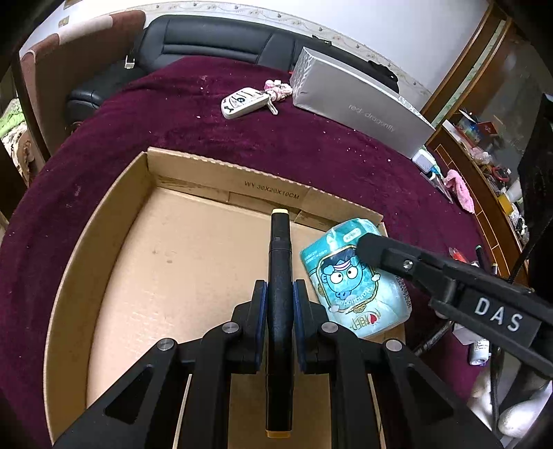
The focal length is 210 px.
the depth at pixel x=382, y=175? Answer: ~0.286m.
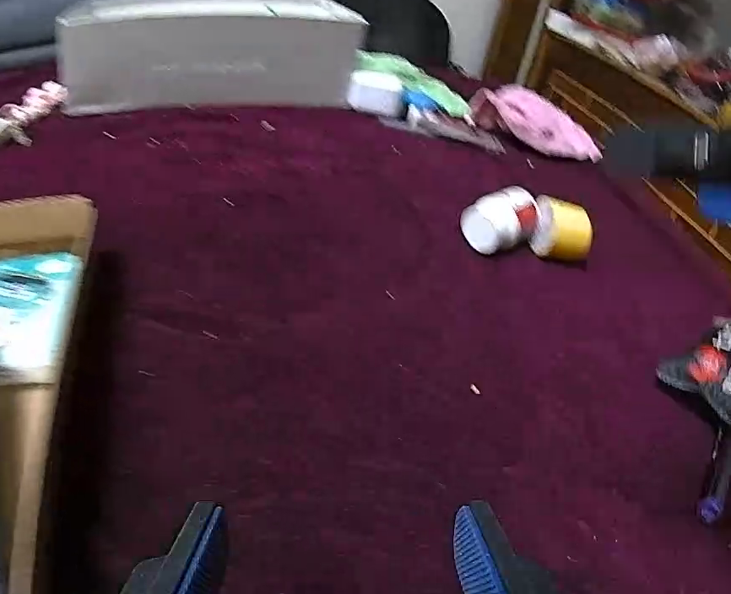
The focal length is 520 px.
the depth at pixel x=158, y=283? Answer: ~0.257m.
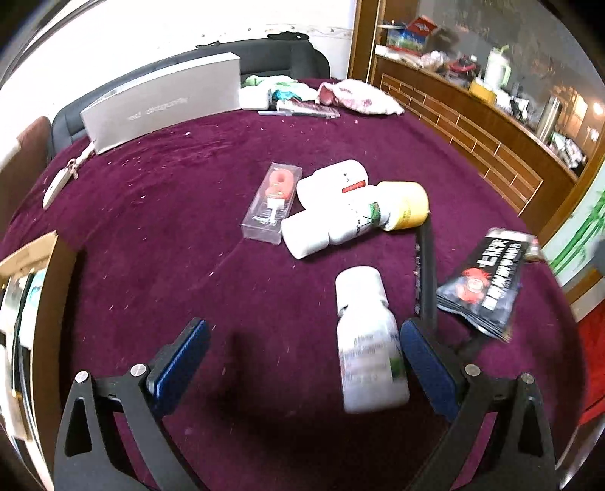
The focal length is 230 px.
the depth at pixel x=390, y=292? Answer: ~0.152m.
